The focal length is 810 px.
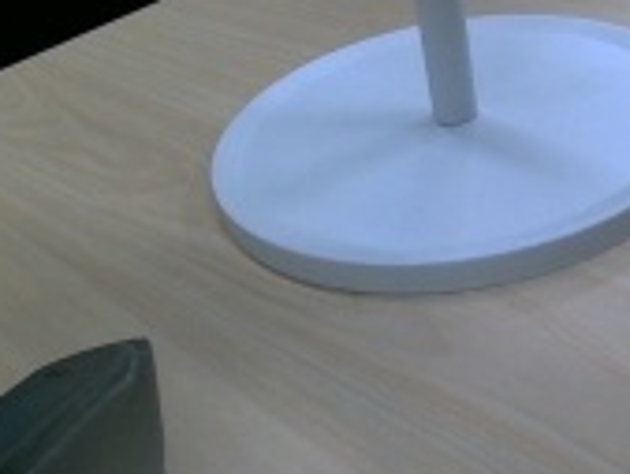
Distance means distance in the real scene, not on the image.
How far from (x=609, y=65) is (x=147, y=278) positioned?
0.21 meters

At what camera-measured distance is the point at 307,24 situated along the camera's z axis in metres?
0.51

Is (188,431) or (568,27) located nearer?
(188,431)

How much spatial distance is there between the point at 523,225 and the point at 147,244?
153mm

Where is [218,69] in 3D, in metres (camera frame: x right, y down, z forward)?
(-0.050, -0.092, 0.480)

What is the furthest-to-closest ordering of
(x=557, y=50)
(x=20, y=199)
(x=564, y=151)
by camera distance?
(x=20, y=199) > (x=557, y=50) > (x=564, y=151)

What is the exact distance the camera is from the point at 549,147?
0.31 meters

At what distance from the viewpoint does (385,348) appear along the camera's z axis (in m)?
0.25

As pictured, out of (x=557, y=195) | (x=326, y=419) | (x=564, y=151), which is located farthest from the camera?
(x=564, y=151)

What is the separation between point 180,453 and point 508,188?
14.4cm

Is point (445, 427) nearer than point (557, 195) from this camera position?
Yes

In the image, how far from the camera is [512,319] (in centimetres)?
24.7

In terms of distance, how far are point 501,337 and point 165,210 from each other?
6.73 inches

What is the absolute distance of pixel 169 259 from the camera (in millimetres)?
328

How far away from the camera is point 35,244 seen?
362mm

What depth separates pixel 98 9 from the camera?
890 mm

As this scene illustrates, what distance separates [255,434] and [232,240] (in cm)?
10.6

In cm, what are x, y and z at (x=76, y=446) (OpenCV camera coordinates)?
(-2.1, 1.9, 7.7)

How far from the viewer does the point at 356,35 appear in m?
0.48

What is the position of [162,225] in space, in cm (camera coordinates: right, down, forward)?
(-6.0, -0.4, 34.9)

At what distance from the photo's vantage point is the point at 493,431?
0.21 meters

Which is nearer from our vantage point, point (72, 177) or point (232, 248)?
point (232, 248)

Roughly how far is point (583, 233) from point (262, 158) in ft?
0.49
